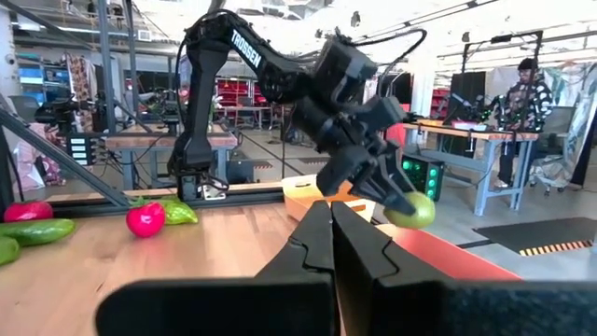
The range offset of pixel 562,172 beyond pixel 163,248 is 356 cm.
From the lens, pixel 216,225 is about 64 cm away.
Pixel 580,178 and pixel 216,225 sit about 520 cm from each other.
By my estimate, pixel 580,178 is 402 cm from the camera.
The depth at pixel 561,85 is 394 cm.
As the crow flies, pixel 587,188 to pixel 561,85 is 167 cm.
